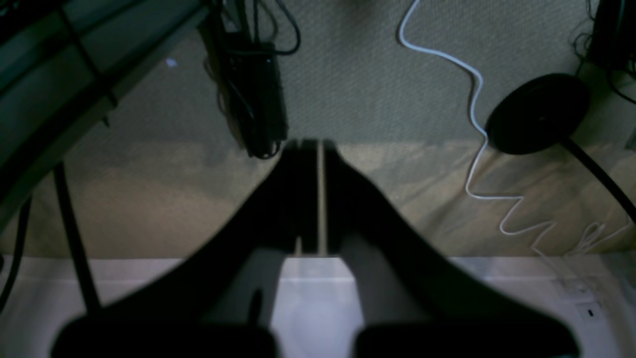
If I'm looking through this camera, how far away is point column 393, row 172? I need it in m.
0.789
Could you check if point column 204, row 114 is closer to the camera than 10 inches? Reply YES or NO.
NO.
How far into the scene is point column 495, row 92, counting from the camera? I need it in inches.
25.0
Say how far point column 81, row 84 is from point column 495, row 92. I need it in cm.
74.3
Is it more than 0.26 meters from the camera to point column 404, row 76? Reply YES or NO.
YES.
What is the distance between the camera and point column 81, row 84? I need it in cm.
15.5
